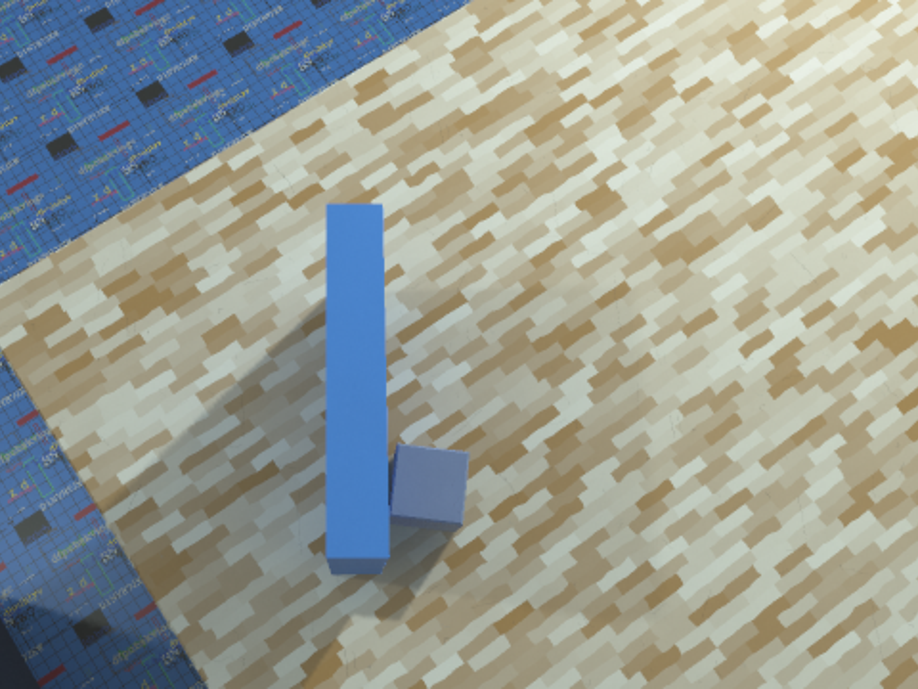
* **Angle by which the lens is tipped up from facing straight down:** 17 deg
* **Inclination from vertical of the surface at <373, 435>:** 90 deg
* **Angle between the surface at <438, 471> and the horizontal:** 0 deg
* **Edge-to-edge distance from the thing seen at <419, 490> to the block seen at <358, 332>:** 4 mm
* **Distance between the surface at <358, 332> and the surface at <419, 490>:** 143 mm
